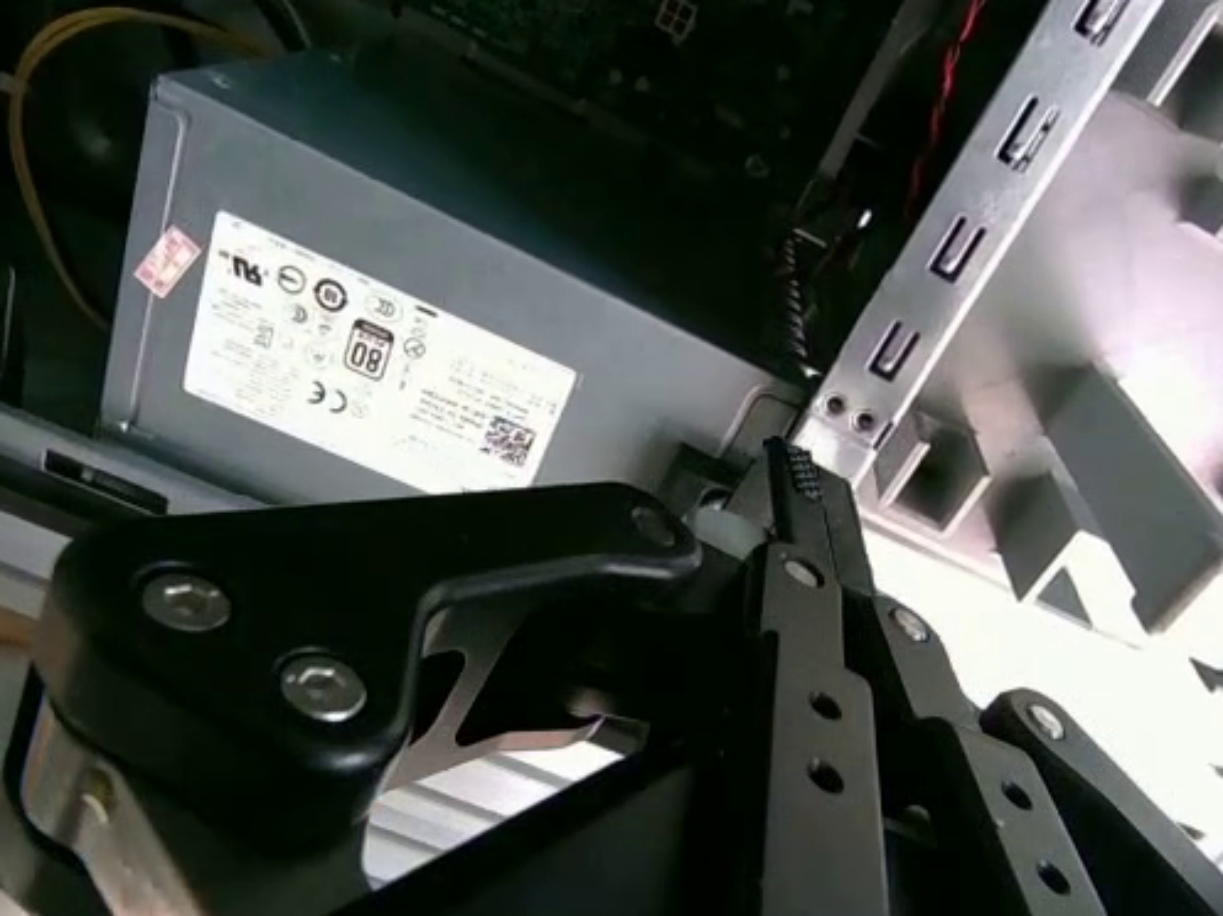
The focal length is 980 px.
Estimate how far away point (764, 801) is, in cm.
7.9
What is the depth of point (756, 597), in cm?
11.5
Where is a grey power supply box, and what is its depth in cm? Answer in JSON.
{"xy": [397, 284], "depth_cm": 19.9}
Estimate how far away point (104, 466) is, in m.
0.21
